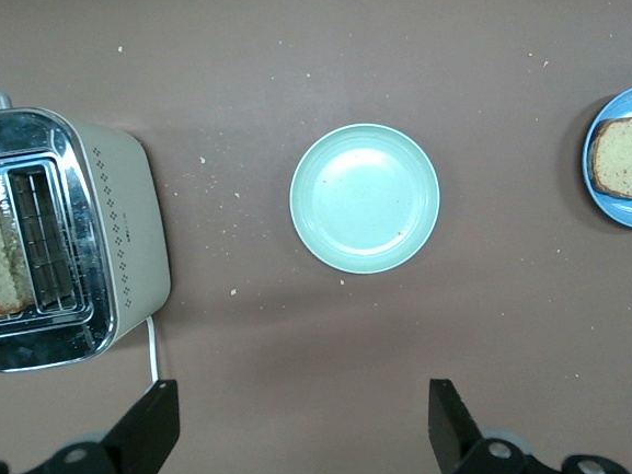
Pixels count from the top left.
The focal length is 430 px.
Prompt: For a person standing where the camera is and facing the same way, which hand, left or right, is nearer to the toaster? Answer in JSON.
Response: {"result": "left"}

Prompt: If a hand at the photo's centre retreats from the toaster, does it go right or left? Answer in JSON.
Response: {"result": "right"}

